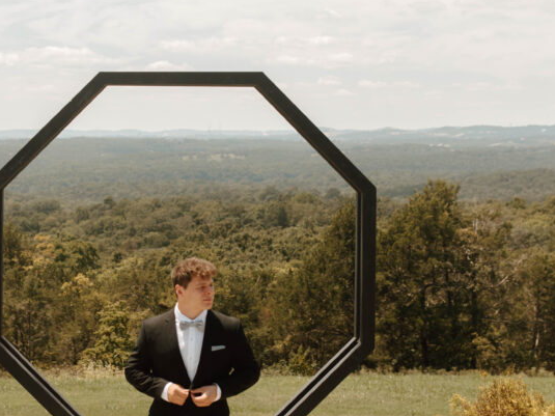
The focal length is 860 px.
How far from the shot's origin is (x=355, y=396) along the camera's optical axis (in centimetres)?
1652

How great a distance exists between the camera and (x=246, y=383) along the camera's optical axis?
166 inches

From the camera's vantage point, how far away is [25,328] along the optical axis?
73.5ft

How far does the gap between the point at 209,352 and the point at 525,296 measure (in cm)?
3003

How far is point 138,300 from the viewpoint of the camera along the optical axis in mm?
15704

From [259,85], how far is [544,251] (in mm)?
33967

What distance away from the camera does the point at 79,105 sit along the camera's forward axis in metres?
6.44

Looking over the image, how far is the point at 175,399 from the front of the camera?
404 centimetres

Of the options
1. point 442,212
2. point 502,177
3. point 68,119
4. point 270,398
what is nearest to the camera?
point 68,119

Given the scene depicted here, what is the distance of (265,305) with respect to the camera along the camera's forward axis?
53.8 feet

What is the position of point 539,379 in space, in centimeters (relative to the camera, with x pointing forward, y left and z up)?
(2227, -645, -424)

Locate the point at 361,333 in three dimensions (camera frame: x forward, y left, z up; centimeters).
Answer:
(686, -65, -98)

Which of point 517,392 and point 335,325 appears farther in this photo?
point 335,325

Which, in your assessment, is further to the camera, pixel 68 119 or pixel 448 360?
pixel 448 360

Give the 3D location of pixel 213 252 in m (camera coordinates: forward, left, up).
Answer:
(16.41, 1.23, -0.85)

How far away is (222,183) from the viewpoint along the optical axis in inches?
796

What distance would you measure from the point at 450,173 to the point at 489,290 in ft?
32.7

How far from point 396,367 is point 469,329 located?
306 centimetres

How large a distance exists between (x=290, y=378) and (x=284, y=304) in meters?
1.59

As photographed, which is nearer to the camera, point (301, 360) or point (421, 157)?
point (301, 360)

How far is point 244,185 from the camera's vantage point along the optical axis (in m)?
20.7

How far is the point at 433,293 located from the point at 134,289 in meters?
14.1

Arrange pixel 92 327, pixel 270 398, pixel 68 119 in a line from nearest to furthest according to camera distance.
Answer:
1. pixel 68 119
2. pixel 270 398
3. pixel 92 327
